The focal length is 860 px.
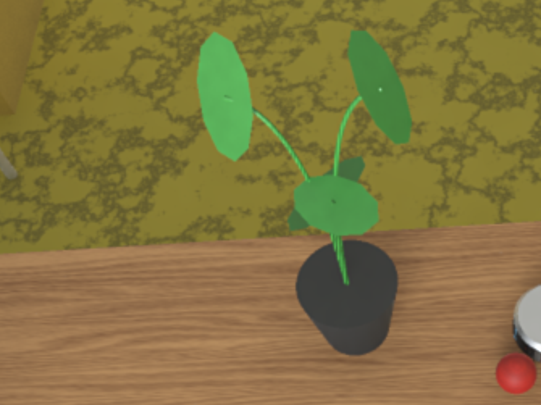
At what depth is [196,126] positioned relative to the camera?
232.4cm

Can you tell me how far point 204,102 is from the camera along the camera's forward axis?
70.0 centimetres

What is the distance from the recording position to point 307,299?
86.1cm

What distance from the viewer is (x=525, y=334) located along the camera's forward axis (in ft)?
2.803

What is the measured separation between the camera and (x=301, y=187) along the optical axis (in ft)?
2.432

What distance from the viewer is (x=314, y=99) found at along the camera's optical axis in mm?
2307

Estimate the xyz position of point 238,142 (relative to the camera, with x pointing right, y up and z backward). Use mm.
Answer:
(-24, 46, -690)

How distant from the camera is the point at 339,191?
712mm

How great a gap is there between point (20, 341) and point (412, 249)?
0.460m

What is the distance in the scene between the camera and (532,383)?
82.9cm

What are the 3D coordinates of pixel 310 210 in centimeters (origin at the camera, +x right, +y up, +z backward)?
(3.4, -0.7, -72.5)

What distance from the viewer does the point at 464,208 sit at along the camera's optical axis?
201.5 cm

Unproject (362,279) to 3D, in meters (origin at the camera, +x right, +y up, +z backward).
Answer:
(0.092, -0.078, -0.862)
